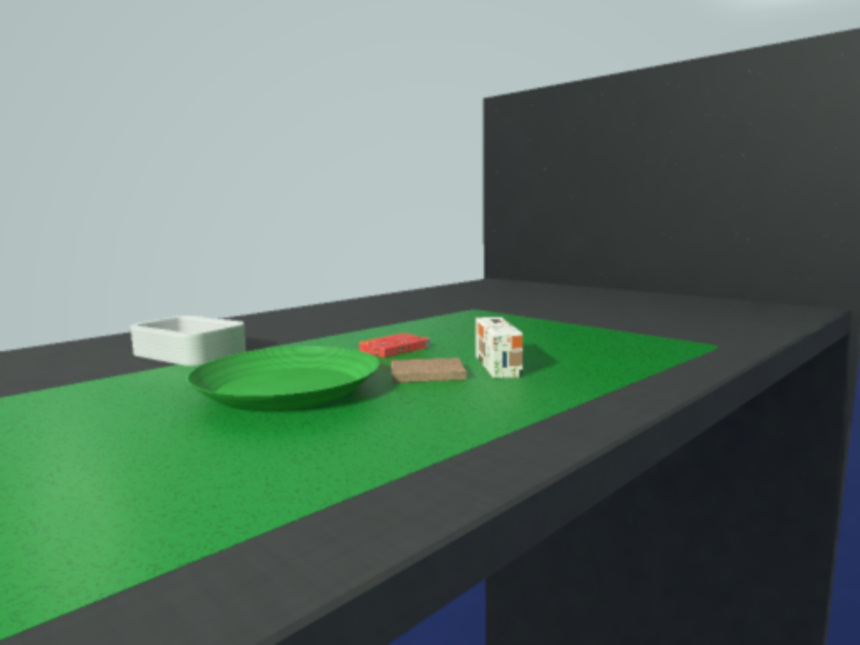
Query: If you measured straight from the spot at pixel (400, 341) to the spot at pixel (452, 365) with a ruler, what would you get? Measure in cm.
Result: 9.2
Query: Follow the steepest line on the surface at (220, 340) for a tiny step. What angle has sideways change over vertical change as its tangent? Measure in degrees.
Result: 1
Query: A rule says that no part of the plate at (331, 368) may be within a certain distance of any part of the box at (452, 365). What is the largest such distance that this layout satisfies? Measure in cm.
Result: 1.3
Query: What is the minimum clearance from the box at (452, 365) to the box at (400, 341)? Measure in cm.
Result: 3.9
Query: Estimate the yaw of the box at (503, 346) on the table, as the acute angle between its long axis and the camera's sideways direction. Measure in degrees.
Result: 83
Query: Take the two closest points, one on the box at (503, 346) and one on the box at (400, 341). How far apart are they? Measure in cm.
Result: 5.6
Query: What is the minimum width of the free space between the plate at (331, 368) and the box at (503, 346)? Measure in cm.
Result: 8.3
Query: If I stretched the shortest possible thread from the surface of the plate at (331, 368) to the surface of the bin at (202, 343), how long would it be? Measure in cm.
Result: 5.3
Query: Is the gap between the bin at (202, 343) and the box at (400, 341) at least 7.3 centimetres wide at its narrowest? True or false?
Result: True.
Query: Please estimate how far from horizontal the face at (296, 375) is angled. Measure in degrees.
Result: 1
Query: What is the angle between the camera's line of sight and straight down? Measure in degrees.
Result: 79
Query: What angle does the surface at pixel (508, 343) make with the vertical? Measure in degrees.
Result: 1
